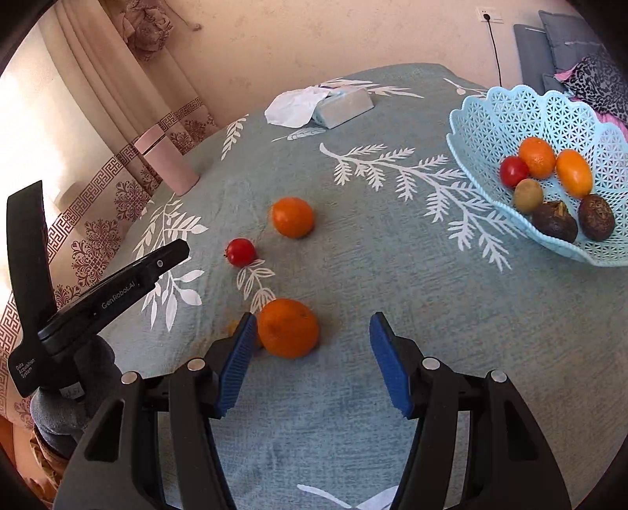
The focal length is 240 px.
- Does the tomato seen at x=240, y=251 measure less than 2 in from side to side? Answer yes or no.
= yes
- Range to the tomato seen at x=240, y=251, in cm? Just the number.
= 21.5
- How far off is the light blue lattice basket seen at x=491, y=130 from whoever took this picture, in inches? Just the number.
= 6.4
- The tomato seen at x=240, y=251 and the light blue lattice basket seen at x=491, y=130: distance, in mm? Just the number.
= 274
